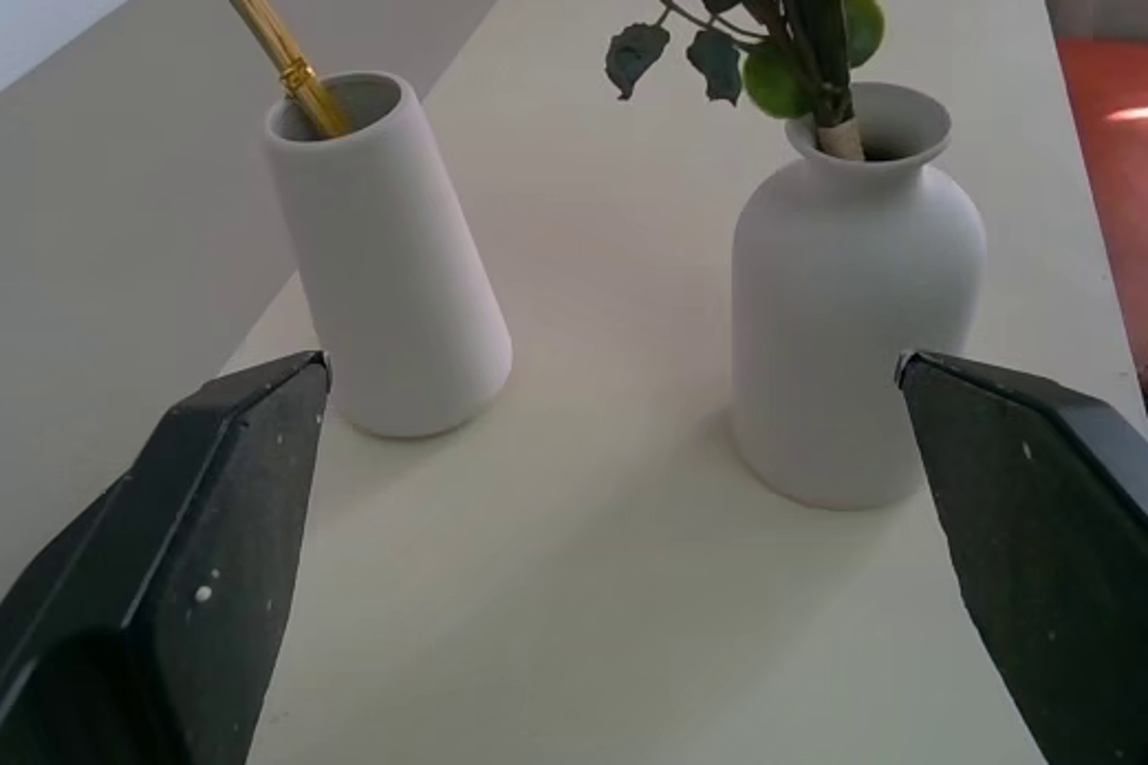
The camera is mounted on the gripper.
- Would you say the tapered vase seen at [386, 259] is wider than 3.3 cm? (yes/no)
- yes
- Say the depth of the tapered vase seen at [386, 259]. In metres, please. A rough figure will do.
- about 0.32 m
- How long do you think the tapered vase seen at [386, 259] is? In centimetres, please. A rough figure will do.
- about 15 cm
